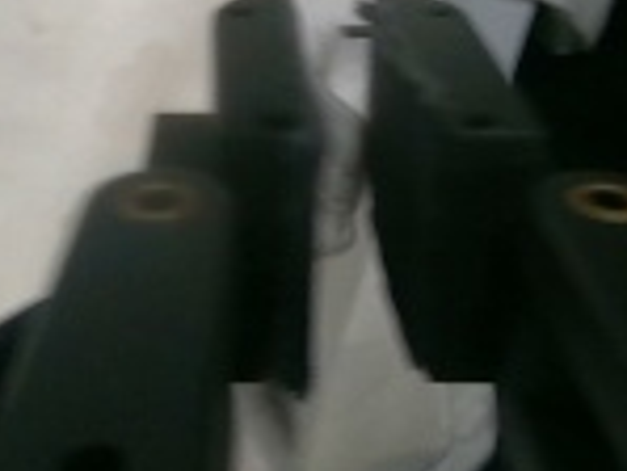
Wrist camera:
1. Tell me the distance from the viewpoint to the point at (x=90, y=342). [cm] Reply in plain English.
The camera is 6.1 cm from the point at (x=90, y=342).
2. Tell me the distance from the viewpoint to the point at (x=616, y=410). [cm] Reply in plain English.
The camera is 6.3 cm from the point at (x=616, y=410).
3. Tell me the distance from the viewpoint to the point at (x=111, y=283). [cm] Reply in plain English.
The camera is 6.7 cm from the point at (x=111, y=283).
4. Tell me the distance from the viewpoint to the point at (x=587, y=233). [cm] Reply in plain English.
The camera is 7.4 cm from the point at (x=587, y=233).
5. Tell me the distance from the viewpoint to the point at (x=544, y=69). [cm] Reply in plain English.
The camera is 22.8 cm from the point at (x=544, y=69).
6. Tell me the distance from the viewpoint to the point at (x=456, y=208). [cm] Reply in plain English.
The camera is 8.2 cm from the point at (x=456, y=208).
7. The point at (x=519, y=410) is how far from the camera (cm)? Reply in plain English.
Roughly 8.3 cm from the viewpoint.
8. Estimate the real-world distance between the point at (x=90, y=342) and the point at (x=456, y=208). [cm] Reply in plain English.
roughly 3.6 cm
